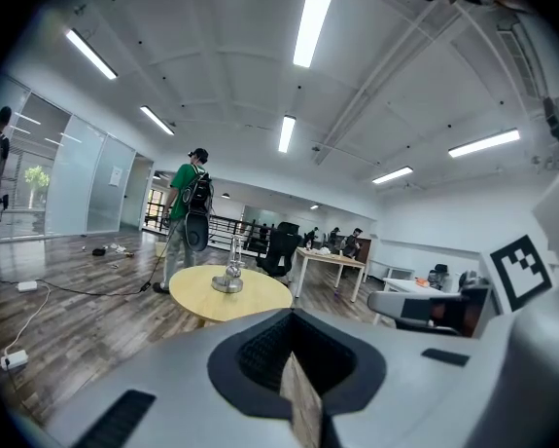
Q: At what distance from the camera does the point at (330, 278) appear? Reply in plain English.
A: Seen from the camera, the point at (330, 278) lies at a depth of 375.0 cm.
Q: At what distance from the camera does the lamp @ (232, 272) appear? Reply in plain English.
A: Seen from the camera, the lamp @ (232, 272) lies at a depth of 53.6 cm.
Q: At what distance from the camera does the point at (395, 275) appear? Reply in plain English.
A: Seen from the camera, the point at (395, 275) lies at a depth of 356.2 cm.
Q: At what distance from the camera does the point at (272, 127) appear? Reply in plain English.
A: Seen from the camera, the point at (272, 127) lies at a depth of 363.4 cm.
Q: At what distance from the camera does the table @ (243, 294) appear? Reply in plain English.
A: Seen from the camera, the table @ (243, 294) lies at a depth of 62.5 cm.
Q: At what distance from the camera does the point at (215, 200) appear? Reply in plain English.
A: Seen from the camera, the point at (215, 200) lies at a depth of 615.2 cm.
